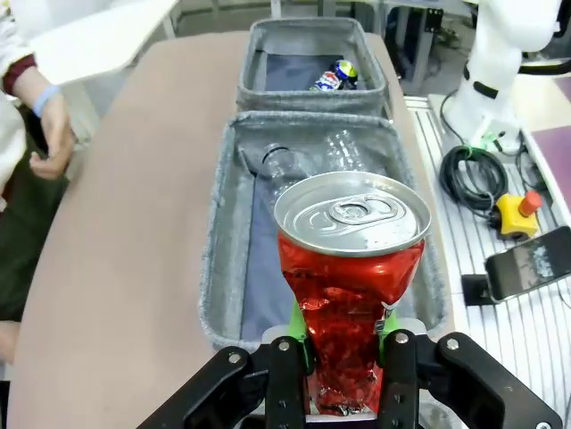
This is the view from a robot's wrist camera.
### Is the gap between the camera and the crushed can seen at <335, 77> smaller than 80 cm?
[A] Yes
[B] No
A

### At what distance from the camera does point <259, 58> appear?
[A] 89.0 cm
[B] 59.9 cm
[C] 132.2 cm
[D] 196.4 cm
B

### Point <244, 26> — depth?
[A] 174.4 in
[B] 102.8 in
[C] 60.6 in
B

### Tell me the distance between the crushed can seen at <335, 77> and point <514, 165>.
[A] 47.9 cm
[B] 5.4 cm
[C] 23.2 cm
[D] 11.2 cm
A

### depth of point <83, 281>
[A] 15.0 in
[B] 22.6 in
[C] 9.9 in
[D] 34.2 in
A

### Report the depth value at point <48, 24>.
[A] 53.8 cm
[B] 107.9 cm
B

